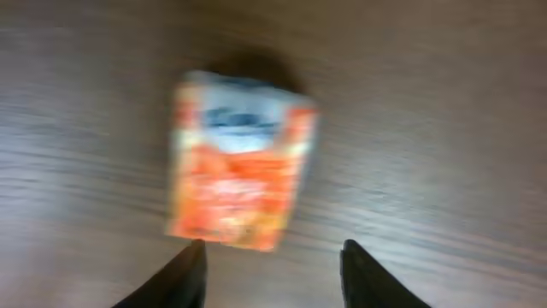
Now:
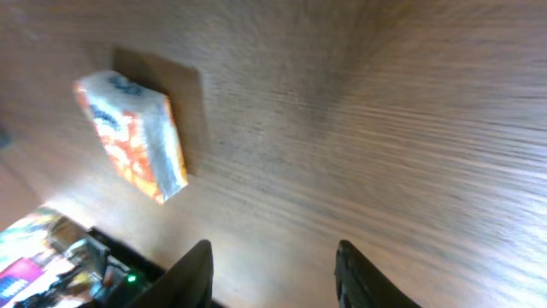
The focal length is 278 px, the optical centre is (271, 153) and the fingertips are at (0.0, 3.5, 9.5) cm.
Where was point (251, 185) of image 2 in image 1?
[378, 234]
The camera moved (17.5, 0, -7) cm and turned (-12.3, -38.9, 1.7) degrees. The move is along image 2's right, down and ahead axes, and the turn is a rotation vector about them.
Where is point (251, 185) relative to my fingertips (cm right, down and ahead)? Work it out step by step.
Same point in image 1: (378, 234)
Lens distortion: small
With the camera's turn undone = (378, 234) rotated by (12.3, 38.9, -1.7) degrees = (733, 199)
Shift in x = 733 - 251 = 482 px
Pixels from centre = 733 - 271 = 462 px
Depth = (focal length × move right - pixels from centre × move ahead) / shift = (278 × 17.5 - 462 × (-7)) / 482 = (4865 - (-3234)) / 482 = 8099 / 482 = 16.8 cm
Right of the camera = (x - centre x) × depth / focal length = (251 - 271) × 16.8 / 278 = -1.2 cm
Down from the camera = (y - centre y) × depth / focal length = (185 - 153) × 16.8 / 278 = 1.9 cm
Offset = (right, down, depth) - fingertips = (-1.2, 1.9, 16.8) - (0.0, 3.5, 9.5) = (-1.2, -1.6, 7.3) cm
Would the fingertips close on that exact spot? no
